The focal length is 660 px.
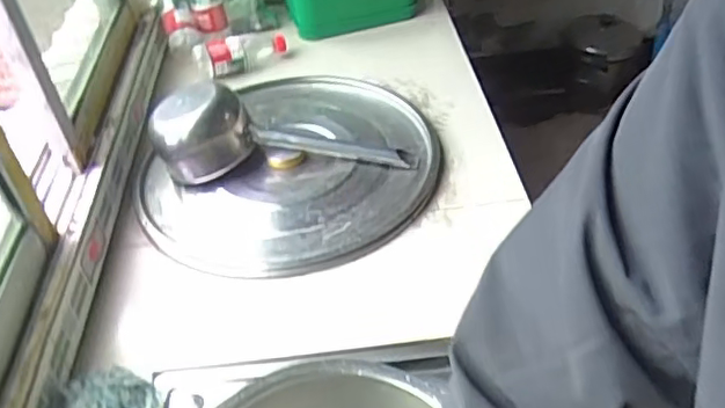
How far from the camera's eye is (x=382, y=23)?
1373mm

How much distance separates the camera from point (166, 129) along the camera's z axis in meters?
0.959

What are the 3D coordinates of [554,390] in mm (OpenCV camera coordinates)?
(78, 76, 270)

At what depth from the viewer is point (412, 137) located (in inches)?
40.76

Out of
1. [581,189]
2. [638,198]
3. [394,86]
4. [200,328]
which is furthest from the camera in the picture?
[394,86]

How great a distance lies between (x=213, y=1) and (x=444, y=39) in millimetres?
462

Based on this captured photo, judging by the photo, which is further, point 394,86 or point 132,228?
point 394,86

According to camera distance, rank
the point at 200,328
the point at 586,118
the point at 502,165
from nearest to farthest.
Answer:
1. the point at 200,328
2. the point at 502,165
3. the point at 586,118

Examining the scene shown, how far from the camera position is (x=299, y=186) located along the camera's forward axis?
0.958 metres

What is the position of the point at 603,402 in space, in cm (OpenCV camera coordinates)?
(9.2, 7.6, 25.4)

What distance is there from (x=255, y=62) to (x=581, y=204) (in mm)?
1061

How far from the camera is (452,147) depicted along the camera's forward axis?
1.010 m

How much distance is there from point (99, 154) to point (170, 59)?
0.373 m

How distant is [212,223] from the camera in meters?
0.921

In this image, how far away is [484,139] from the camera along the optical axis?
1.007 metres

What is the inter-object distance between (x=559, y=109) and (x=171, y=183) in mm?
1703

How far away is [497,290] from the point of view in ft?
0.973

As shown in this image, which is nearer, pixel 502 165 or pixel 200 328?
pixel 200 328

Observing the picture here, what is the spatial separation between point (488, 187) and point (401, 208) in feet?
0.413

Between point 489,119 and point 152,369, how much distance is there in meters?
0.615

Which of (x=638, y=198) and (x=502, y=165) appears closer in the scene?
(x=638, y=198)

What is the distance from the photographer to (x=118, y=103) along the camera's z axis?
104.0 centimetres

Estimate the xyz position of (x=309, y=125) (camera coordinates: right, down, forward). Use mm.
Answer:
(-85, -126, 1070)
